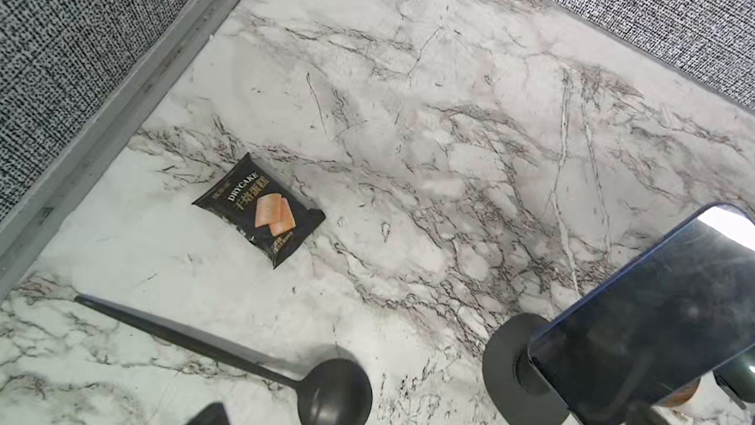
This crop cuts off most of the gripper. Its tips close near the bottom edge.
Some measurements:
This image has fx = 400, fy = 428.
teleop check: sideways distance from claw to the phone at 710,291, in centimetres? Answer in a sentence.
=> Lining my fingers up with the phone at 710,291 takes a sideways move of 15.8 cm to the right.
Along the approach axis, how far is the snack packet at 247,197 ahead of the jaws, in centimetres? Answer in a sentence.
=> Counting only the direction the gripper points, the snack packet at 247,197 is ahead of the jaw tips by 19.4 cm.
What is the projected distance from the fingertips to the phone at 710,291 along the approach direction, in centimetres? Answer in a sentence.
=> Ignoring sideways offset, the phone at 710,291 is ahead of the fingertips along the tool axis by 10.9 cm.
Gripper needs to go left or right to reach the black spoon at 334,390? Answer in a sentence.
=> To grasp the black spoon at 334,390, the jaws have to slide left.
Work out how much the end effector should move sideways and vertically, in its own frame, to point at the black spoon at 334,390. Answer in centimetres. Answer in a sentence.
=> To center the black spoon at 334,390 on the tool axis, the gripper moves 5.5 cm to the left and 13.4 cm down.
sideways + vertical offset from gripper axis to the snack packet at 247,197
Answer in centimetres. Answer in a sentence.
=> In the gripper frame, pointing the fingers straight at the snack packet at 247,197 calls for a shift of 12.4 cm to the left and 4.3 cm down.
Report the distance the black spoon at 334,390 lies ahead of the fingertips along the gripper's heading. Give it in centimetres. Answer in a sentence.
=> The black spoon at 334,390 lies ahead of the gripper tips, along the gripper axis, by 11.5 cm.
